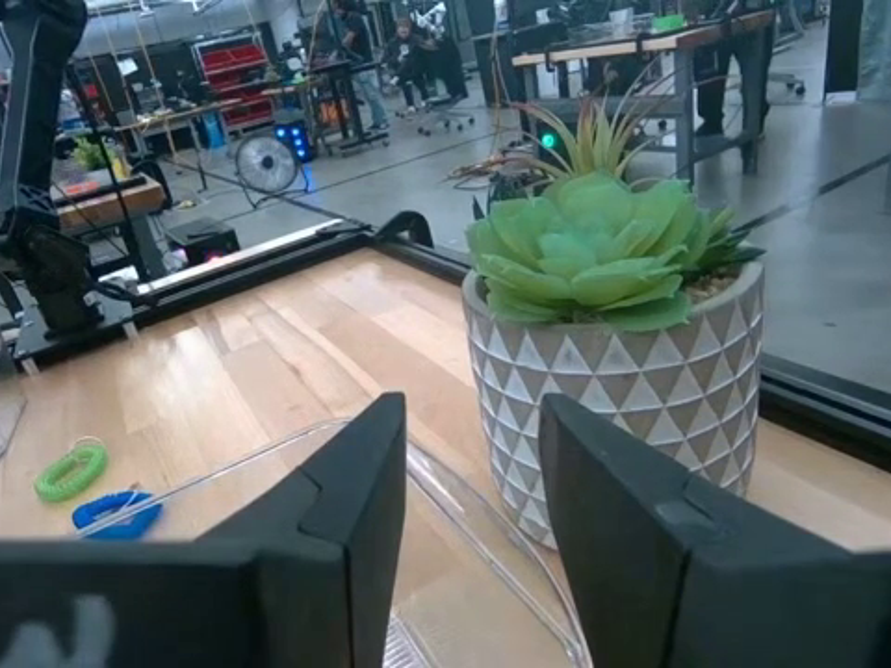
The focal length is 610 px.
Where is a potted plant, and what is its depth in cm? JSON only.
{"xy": [611, 290], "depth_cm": 21.2}
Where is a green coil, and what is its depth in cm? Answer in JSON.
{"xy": [78, 466], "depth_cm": 45.5}
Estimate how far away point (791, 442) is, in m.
0.326
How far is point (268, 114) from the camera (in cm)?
426.1
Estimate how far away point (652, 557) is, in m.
0.066
